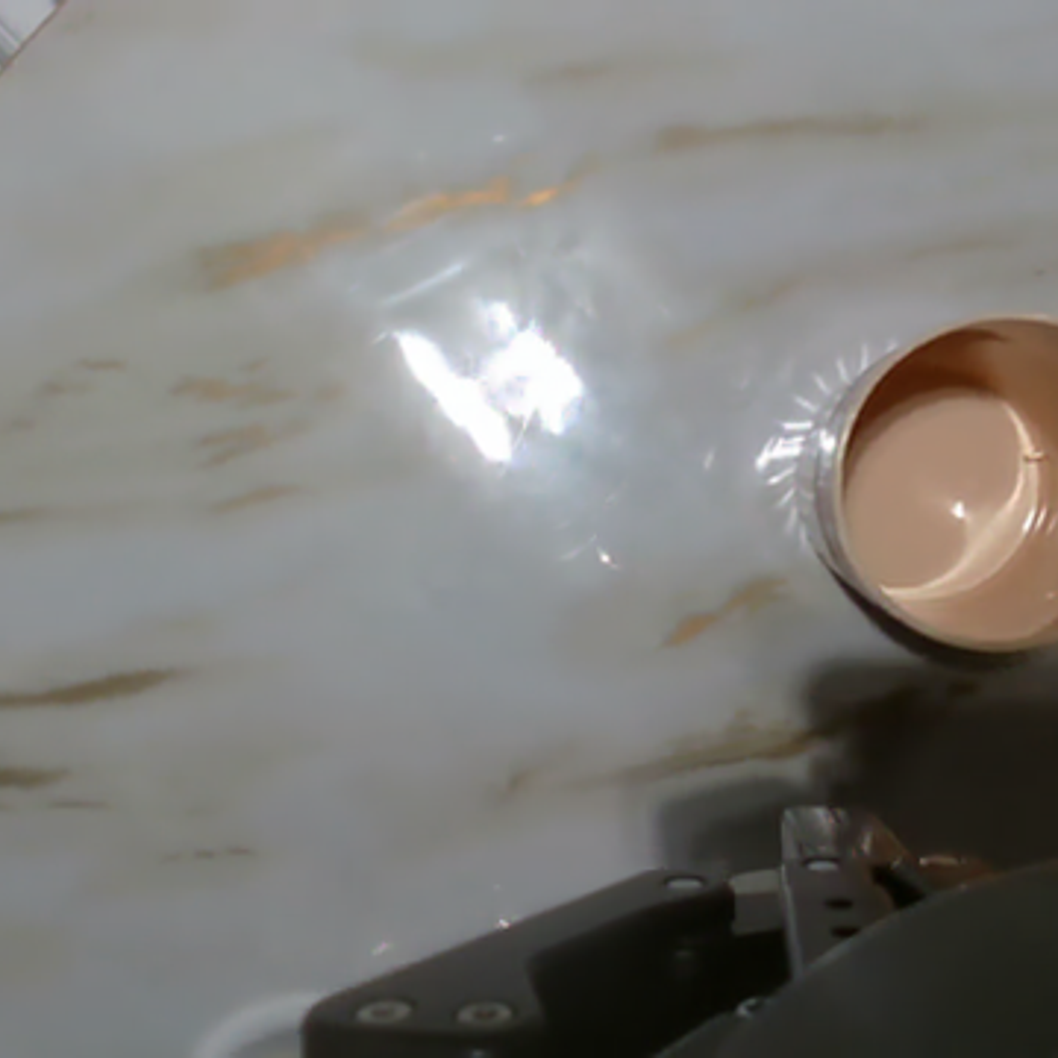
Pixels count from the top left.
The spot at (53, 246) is 0.0 cm above the work surface.
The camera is 42.4 cm above the work surface.
